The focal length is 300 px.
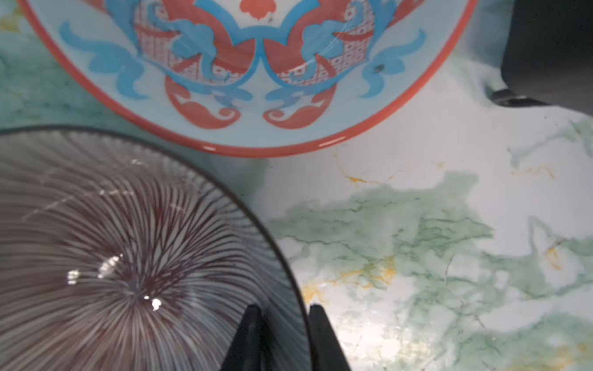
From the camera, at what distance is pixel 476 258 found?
14.7 cm

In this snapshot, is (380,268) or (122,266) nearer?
(122,266)

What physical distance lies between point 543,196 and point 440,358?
0.282 feet

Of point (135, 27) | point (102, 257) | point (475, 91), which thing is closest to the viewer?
point (135, 27)

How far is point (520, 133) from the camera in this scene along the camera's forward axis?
142 millimetres

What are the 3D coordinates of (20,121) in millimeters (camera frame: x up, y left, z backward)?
(24, 111, -110)

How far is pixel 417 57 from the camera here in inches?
3.14

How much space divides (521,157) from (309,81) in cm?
10.9

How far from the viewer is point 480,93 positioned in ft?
0.447

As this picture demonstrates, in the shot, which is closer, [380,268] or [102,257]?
[102,257]

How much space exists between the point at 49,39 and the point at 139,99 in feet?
0.078

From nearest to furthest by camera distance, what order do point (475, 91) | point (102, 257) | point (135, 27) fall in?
point (135, 27)
point (102, 257)
point (475, 91)

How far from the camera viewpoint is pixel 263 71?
0.108 m

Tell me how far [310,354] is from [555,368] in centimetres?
15.2

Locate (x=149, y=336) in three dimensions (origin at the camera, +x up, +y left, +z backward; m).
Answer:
(-0.056, 0.059, -0.120)

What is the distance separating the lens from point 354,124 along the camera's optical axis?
7.6 centimetres

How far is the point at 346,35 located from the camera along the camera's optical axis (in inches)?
4.11

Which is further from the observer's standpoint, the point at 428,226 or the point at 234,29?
the point at 428,226

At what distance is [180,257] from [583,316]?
0.192 meters

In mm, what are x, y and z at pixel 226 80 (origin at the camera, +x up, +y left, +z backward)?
(36, 25, -102)

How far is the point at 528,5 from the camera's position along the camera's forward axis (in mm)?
109

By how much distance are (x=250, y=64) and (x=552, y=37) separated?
10.3 centimetres

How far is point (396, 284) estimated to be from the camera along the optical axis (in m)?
0.143
